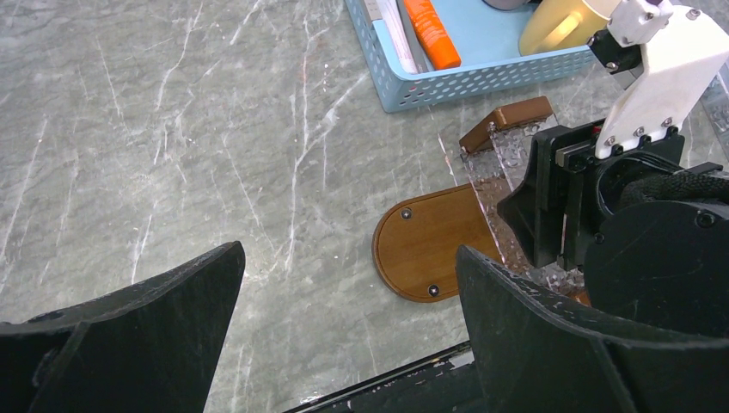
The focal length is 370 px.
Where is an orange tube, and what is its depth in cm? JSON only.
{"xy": [438, 47], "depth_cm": 40.9}
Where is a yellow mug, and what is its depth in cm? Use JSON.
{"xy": [566, 21], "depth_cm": 36.5}
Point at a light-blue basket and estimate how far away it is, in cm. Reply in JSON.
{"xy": [484, 29], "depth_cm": 46.2}
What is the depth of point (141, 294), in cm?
9.0
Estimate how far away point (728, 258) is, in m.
0.110
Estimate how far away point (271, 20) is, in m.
0.408
